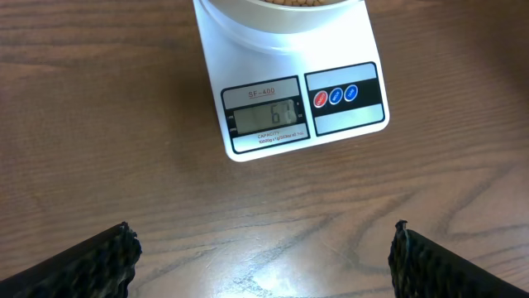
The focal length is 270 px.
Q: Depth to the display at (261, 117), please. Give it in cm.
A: ~22.5 centimeters
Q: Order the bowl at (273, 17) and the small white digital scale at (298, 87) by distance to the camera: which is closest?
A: the bowl
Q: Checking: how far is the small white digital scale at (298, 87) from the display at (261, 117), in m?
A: ~0.041 meters
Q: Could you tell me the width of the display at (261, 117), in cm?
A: ~2.0 centimeters
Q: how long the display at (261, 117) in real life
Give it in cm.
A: ~5.0 centimeters
